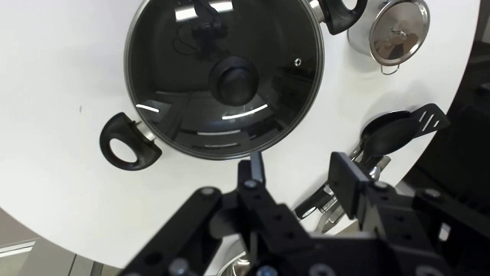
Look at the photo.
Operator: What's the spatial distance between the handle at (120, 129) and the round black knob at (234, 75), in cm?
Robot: roughly 17.3 cm
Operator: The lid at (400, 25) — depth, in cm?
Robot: roughly 41.5 cm
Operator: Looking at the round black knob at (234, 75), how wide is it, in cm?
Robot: roughly 5.2 cm
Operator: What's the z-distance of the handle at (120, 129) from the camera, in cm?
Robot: roughly 36.0 cm
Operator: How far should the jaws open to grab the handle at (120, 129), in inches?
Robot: roughly 2.9 in
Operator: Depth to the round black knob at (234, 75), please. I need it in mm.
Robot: roughly 291 mm
